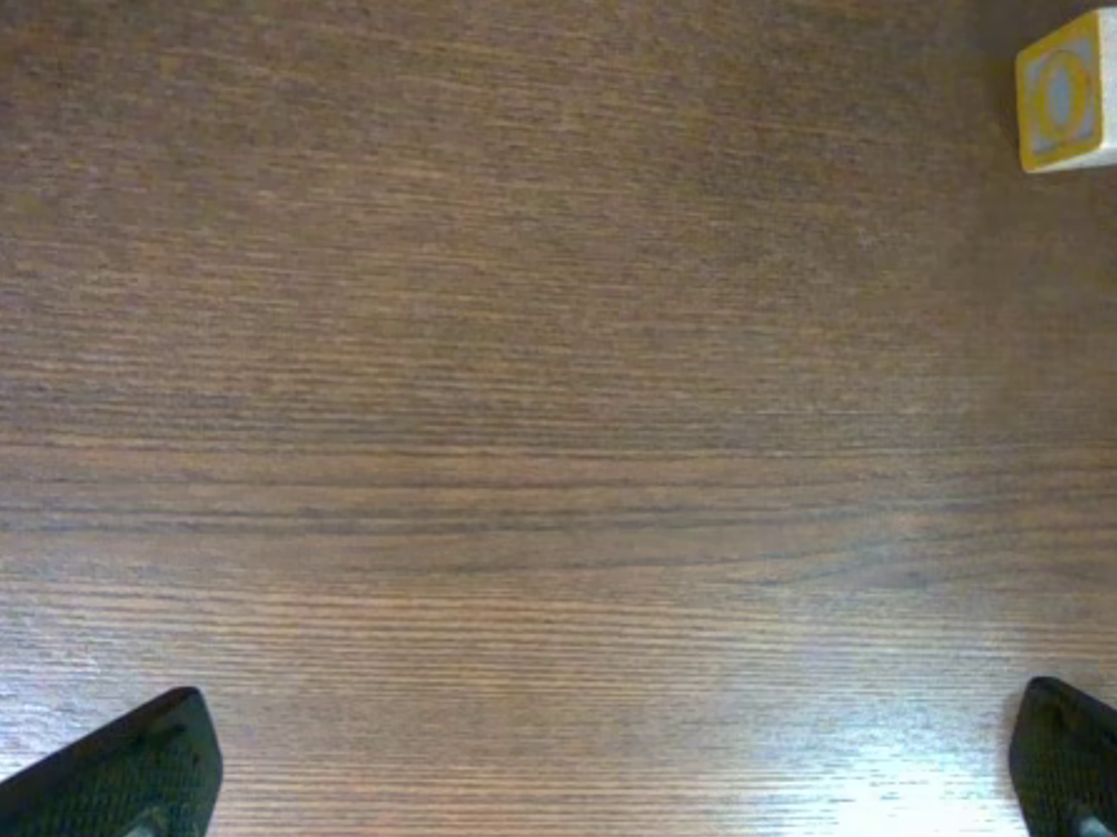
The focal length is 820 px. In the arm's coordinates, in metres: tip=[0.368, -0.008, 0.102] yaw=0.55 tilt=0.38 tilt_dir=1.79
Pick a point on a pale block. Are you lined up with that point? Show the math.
Pale block: at (1115, 78)
Going straight down, the gripper lands at: (560, 534)
Offset right in the image: about 0.121 m
Offset up in the image: about 0.107 m
Image right, in the arm's axes = (cos(yaw), sin(yaw)) = (cos(0.55), sin(0.55)) = (0.853, 0.523)
Image up, in the arm's axes = (-sin(yaw), cos(yaw)) = (-0.523, 0.853)
Move = offset right * image right + offset up * image up = 0.121 * (0.853, 0.523) + 0.107 * (-0.523, 0.853) = (0.047, 0.155) m
New position = tip + move = (0.368, -0.008) + (0.047, 0.155) = (0.415, 0.147) m
Length of the move = sqrt(0.047^2 + 0.155^2) = 0.162 m
Lined up (within 0.02 m)? 0.162 >= 0.02, so no
